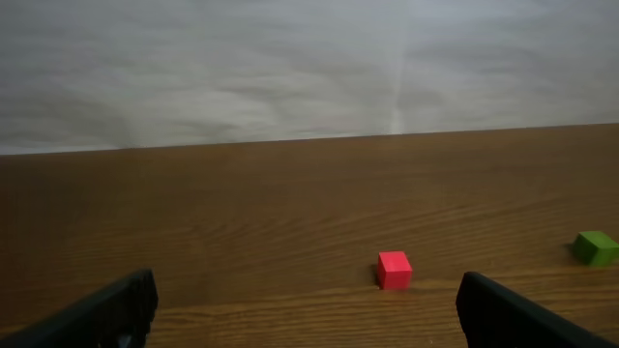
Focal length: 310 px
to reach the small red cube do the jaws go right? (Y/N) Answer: Y
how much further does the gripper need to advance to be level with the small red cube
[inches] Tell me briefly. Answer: About 6.7 inches, forward only.
